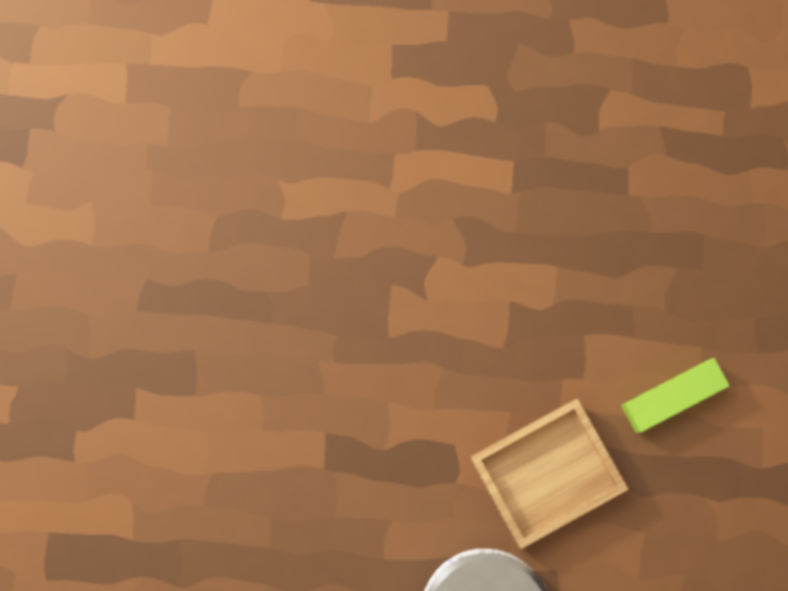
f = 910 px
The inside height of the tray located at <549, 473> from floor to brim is 1.0 cm.
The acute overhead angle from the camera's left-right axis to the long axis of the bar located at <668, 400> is 27 deg.
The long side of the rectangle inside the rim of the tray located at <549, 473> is 7.1 cm.
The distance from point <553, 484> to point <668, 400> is 9.5 cm.
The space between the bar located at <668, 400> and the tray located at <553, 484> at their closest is 2.6 cm.
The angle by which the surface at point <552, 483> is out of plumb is 90 deg.
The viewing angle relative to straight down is 11 deg.
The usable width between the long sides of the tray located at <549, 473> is 5.8 cm.
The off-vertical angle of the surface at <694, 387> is 90 deg.
